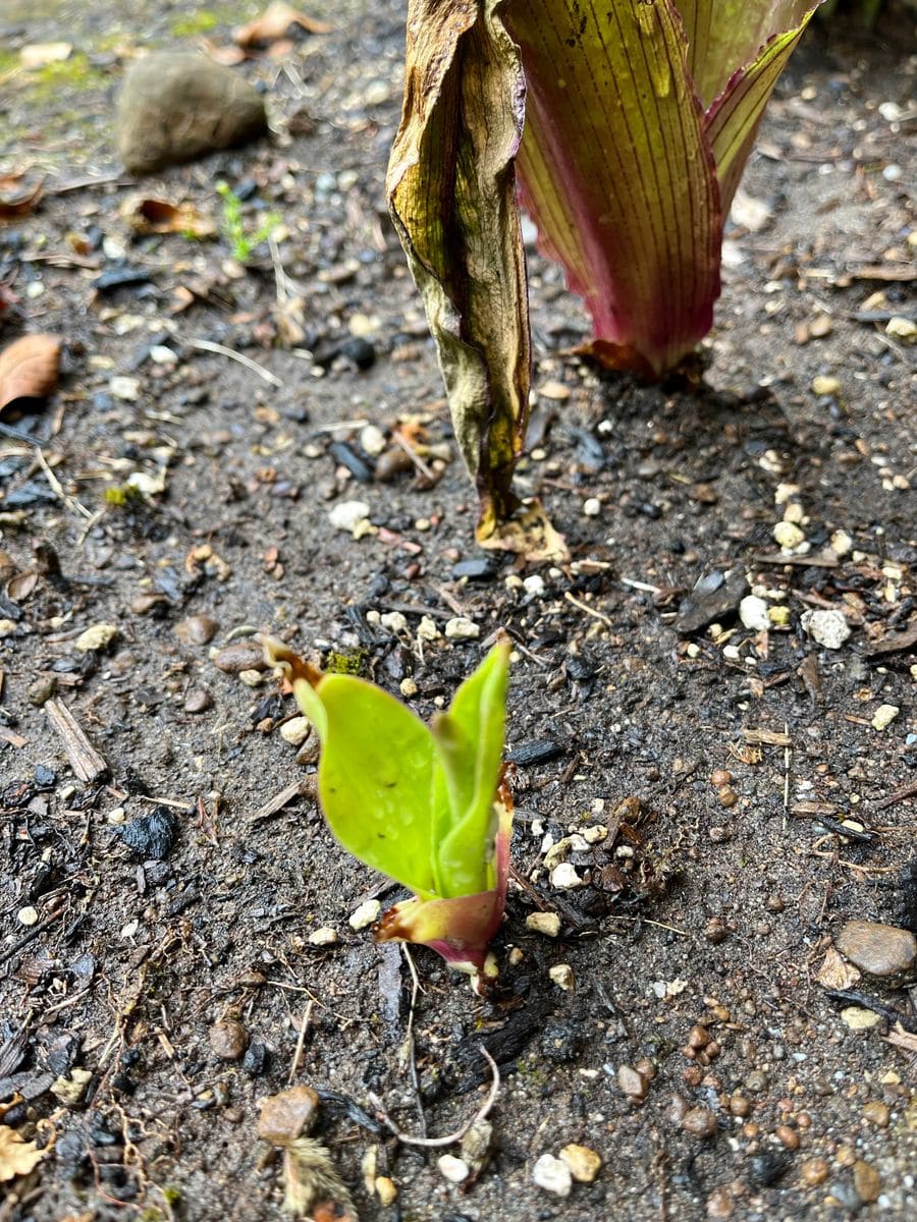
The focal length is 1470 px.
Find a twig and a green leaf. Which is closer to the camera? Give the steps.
Twig: pixel (450, 1135), depth ≈ 32.1 cm
Green leaf: pixel (471, 774), depth ≈ 29.2 cm
Comparison: 29.2 < 32.1
Answer: green leaf
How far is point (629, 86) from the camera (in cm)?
37.1
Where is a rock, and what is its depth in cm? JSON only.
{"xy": [182, 110], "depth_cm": 56.7}
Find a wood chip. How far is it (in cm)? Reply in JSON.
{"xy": [75, 743], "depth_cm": 38.9}
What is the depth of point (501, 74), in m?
0.34
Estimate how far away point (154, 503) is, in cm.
45.4
